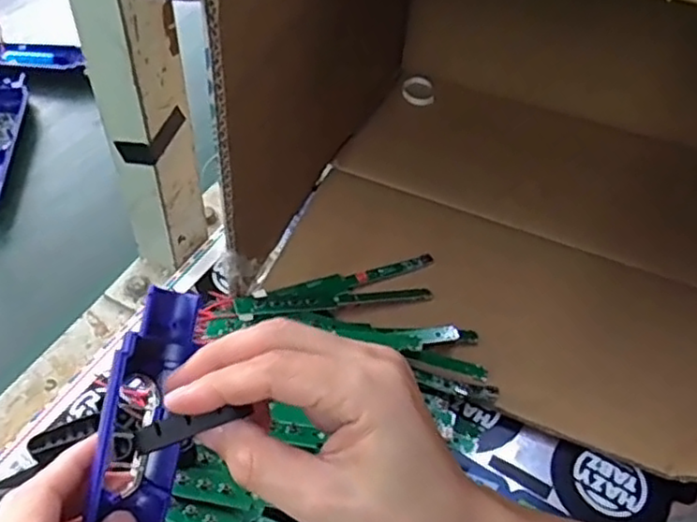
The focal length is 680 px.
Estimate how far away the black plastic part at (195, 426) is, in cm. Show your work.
Opposite edges: (134, 448), (250, 405)
Real span ~ 5.0 cm
Span in pixels = sqrt((250 - 134)**2 + (448 - 405)**2) = 124 px
Distance = focal length * real span / span in pixels = 680 * 5.0 / 124 = 27.4 cm
